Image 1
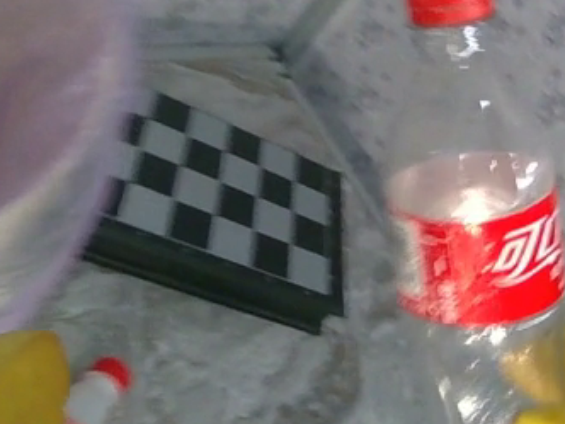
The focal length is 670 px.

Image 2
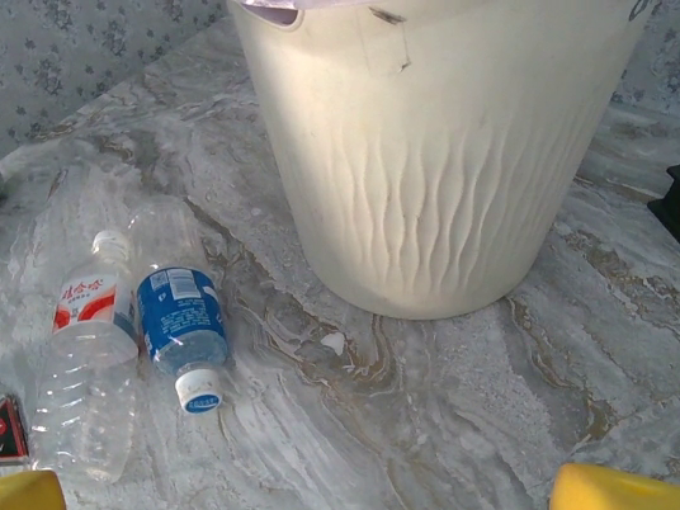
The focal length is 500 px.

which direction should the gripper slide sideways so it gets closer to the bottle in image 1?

right

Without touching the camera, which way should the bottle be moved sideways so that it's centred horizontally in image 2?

right

